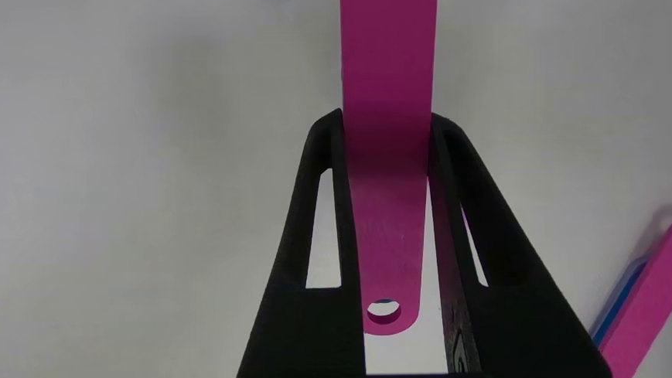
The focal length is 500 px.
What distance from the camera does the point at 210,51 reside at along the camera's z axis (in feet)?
0.600

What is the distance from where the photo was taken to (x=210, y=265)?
7.97 inches

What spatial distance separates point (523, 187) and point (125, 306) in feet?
0.551

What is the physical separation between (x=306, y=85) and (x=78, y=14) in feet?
0.280

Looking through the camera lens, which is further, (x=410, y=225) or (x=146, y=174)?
(x=146, y=174)

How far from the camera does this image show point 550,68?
0.194m

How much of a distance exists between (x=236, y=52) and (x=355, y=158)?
8.4 centimetres

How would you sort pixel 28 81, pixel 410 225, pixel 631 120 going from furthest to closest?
1. pixel 631 120
2. pixel 28 81
3. pixel 410 225

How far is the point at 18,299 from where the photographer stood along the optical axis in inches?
7.87

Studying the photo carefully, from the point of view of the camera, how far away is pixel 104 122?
186mm

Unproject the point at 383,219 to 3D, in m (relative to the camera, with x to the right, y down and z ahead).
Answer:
(0.013, 0.008, 0.134)

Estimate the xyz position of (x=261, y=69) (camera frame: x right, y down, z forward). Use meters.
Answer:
(-0.028, -0.045, 0.186)

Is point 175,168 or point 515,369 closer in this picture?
point 515,369

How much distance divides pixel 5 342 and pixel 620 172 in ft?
0.851

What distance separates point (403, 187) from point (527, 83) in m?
0.097

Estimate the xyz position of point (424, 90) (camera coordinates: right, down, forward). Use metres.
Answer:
(0.021, -0.023, 0.116)

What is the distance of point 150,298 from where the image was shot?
8.03 inches

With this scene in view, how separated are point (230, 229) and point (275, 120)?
4.6 centimetres

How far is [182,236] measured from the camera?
7.82 inches

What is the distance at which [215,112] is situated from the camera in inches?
7.41

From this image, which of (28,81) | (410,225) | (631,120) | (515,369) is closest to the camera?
(515,369)

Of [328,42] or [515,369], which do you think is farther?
[328,42]

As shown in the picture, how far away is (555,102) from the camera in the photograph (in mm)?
197
